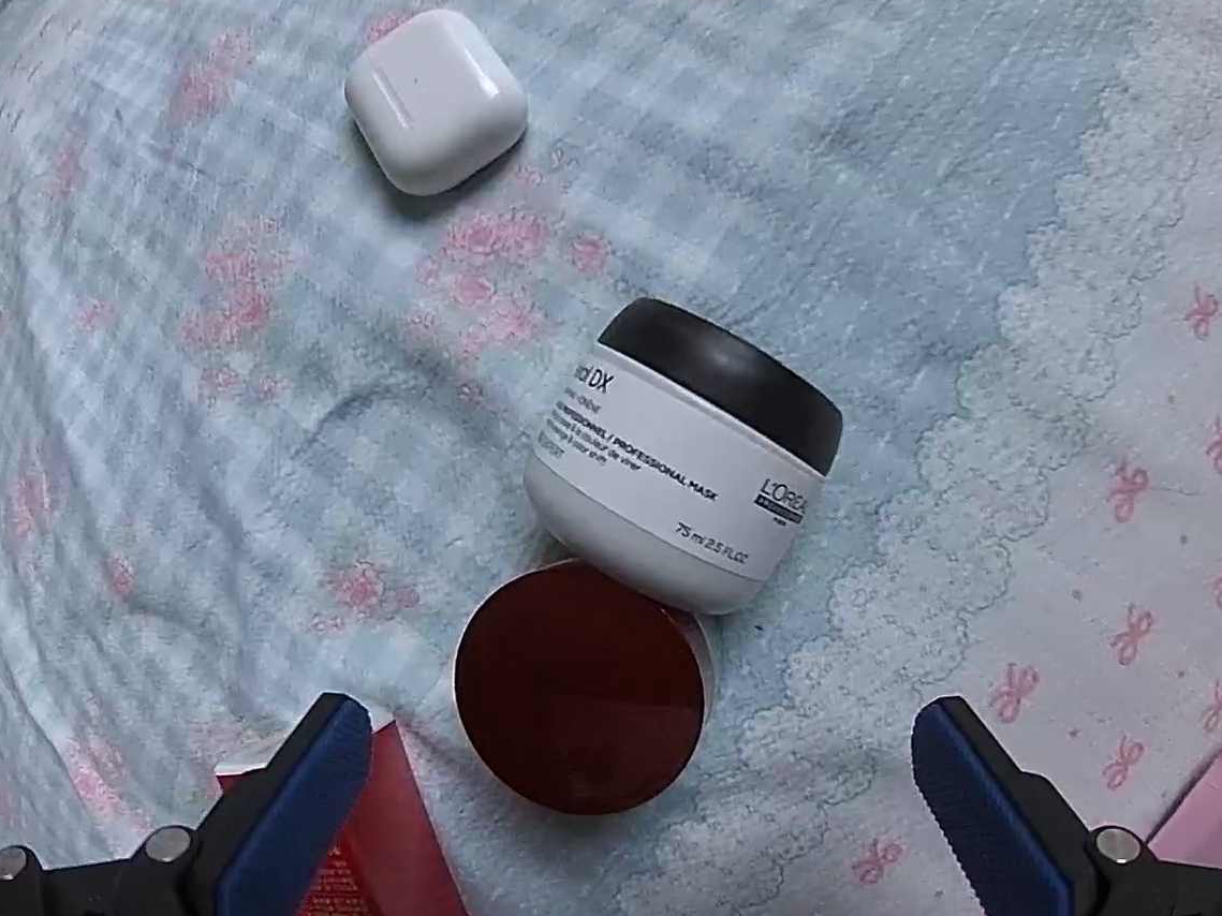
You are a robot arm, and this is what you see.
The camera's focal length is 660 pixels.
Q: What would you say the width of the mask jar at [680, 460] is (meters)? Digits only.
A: 0.050
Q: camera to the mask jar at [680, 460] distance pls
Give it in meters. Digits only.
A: 0.109
